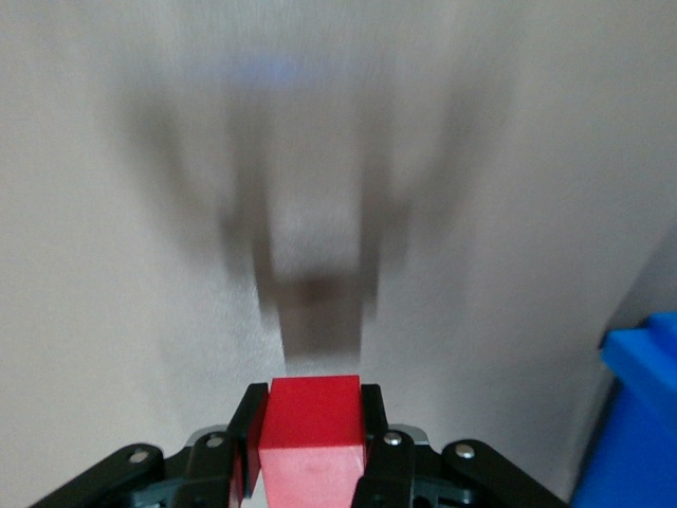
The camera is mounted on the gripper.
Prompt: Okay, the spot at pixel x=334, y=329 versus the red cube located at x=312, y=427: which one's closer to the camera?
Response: The red cube located at x=312, y=427

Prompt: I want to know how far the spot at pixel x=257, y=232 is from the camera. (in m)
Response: 0.162 m

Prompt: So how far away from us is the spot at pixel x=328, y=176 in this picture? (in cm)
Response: 15.4 cm

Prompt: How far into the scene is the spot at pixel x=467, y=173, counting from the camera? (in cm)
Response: 15.8 cm

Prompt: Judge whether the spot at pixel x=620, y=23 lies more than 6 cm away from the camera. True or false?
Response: True

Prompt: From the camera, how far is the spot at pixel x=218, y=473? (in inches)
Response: 3.8 in

